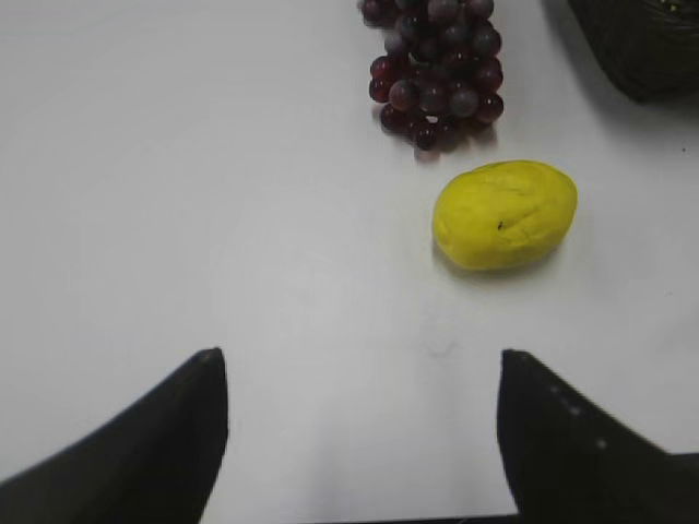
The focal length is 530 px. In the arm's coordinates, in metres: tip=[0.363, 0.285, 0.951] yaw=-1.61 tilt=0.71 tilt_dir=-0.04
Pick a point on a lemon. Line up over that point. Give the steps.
Lemon: pixel (504, 213)
Where the gripper would land: (357, 422)
Offset right in the picture ≈ 0.078 m
Offset up in the picture ≈ 0.106 m
Picture right, in the arm's axes = (cos(yaw), sin(yaw)) = (cos(-1.61), sin(-1.61)) = (-0.039, -0.999)
Picture up, in the arm's axes = (-sin(yaw), cos(yaw)) = (0.999, -0.039)
Move = offset right * picture right + offset up * picture up = 0.078 * (-0.039, -0.999) + 0.106 * (0.999, -0.039) = (0.103, -0.082) m
Goal = tip + move = (0.363, 0.285) + (0.103, -0.082) = (0.466, 0.203) m
Length of the move = sqrt(0.103^2 + (-0.082)^2) = 0.132 m
Lined up before moving (within 0.02 m)? 0.132 >= 0.02, so no
